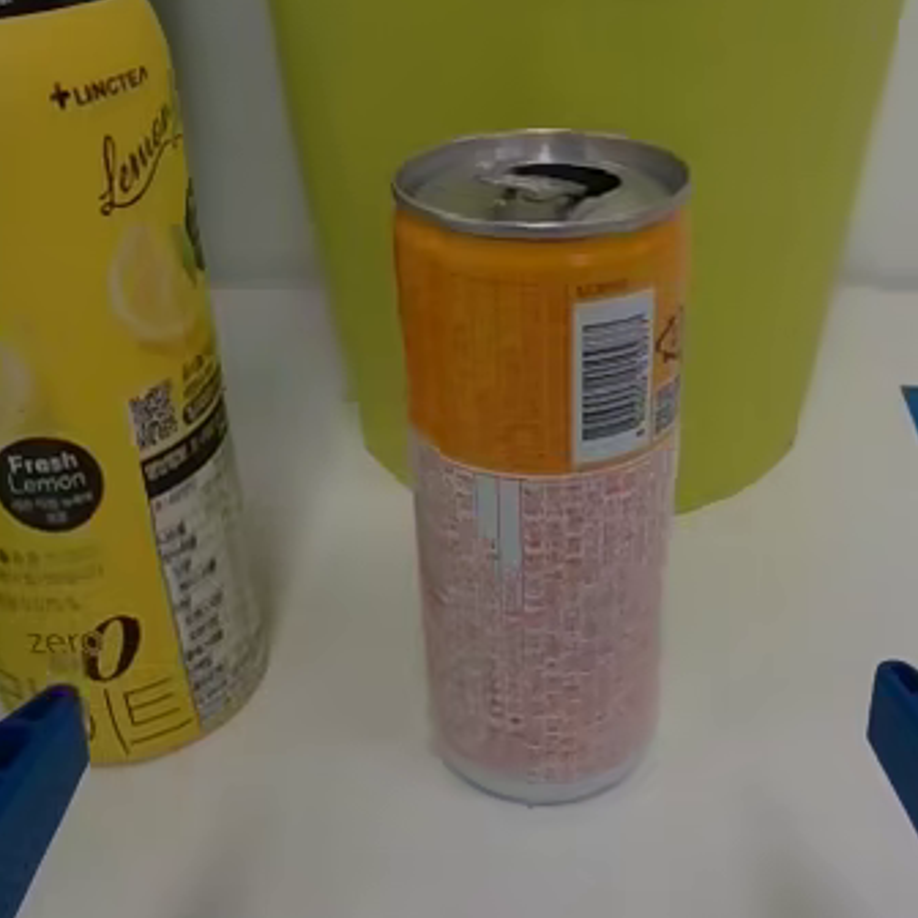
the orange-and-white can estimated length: 141 mm
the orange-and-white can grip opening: 49 mm
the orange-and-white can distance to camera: 184 mm
